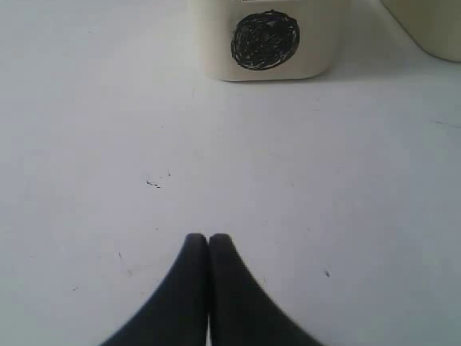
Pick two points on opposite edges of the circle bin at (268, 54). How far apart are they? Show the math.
Real span ≈ 13.5 cm
Edges: (193, 31), (340, 31)
Span in pixels = 340 - 193 = 147 px
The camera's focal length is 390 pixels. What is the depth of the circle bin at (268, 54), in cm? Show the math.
Depth = focal length * real span / span in pixels = 390 * 13.5 / 147 = 35.8 cm
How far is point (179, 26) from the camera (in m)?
0.510
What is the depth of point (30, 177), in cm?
31.7
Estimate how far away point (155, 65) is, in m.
0.444
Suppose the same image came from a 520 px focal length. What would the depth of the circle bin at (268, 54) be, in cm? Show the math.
Depth = focal length * real span / span in pixels = 520 * 13.5 / 147 = 47.8 cm
